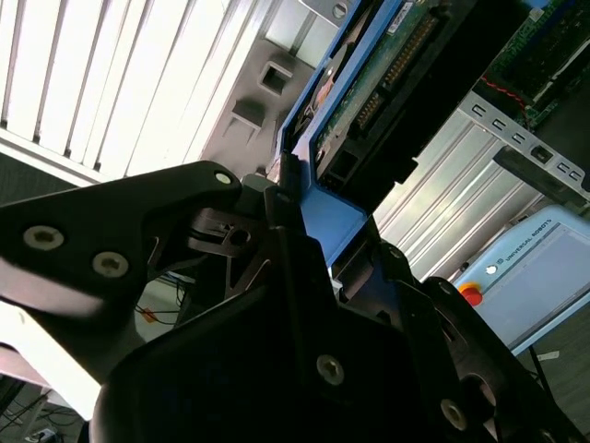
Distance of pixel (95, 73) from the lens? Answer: About 42.5 centimetres from the camera.
